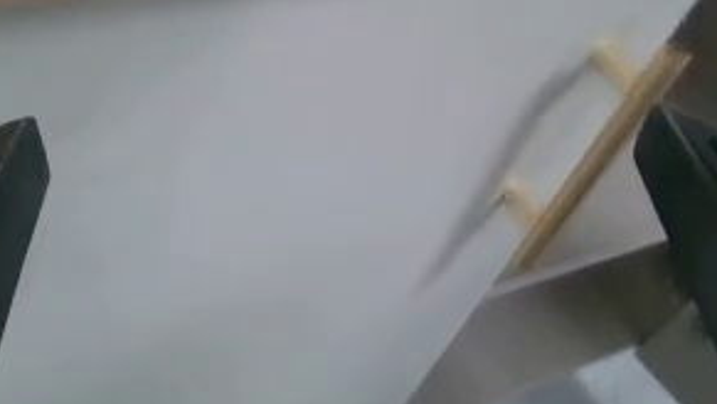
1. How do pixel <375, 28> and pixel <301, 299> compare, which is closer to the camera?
Pixel <375, 28> is closer.
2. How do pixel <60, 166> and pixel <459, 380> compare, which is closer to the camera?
Pixel <60, 166> is closer.
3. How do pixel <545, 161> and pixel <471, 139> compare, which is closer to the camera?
Pixel <471, 139> is closer.
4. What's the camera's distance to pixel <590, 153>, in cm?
Close to 34 cm.
